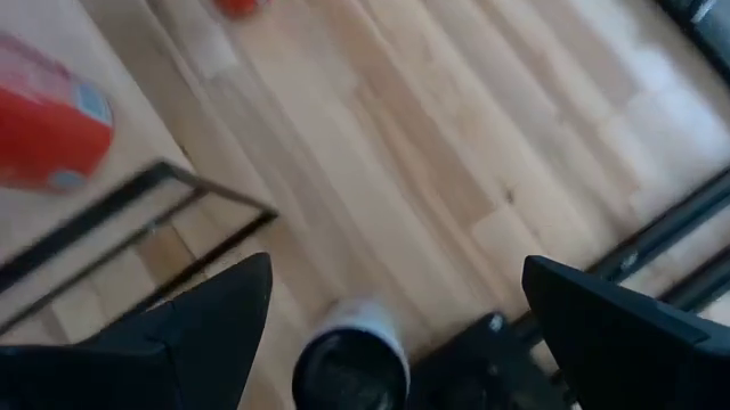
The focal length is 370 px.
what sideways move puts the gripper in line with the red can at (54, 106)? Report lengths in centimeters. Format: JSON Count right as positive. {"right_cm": -14.4}
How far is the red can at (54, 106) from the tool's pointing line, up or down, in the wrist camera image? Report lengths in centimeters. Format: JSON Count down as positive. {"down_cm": -4.1}
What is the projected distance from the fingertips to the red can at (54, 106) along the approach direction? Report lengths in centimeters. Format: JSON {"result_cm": 6.2}
